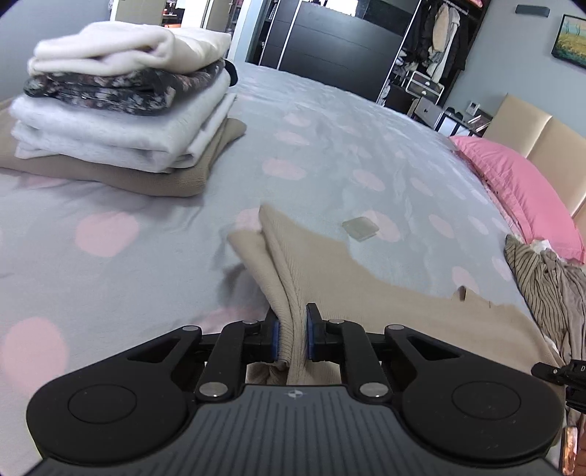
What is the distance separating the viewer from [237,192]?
0.35 metres

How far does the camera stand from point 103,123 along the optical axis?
0.21 m

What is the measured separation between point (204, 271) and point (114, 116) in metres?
0.19

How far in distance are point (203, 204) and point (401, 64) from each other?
263.7cm

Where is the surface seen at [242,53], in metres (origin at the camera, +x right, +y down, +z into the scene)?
(-0.463, -1.672, 1.961)

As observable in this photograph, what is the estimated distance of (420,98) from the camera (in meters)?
1.91

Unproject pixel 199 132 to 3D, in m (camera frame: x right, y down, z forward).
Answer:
(-0.118, -0.135, 0.302)

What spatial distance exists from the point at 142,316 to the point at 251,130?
435mm

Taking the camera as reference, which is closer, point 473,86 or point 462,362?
point 462,362

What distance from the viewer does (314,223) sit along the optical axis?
35.3cm

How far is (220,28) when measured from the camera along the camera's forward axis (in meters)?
2.94

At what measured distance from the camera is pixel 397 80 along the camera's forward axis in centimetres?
218.5

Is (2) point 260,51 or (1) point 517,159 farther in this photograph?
(2) point 260,51

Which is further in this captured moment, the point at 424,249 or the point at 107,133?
the point at 424,249

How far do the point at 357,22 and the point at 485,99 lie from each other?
1.24 m

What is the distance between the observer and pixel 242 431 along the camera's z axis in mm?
45

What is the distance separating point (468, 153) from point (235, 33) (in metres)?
2.12

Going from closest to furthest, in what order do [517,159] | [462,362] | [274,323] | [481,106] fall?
[462,362]
[274,323]
[517,159]
[481,106]

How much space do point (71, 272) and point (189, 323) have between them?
0.424 feet

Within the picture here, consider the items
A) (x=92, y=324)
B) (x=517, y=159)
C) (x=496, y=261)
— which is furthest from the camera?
(x=517, y=159)

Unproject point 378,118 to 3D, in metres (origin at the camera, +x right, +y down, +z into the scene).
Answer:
(0.357, -0.522, 1.027)

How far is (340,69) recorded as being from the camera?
79.96 inches

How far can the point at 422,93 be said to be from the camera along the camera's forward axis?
6.979 ft
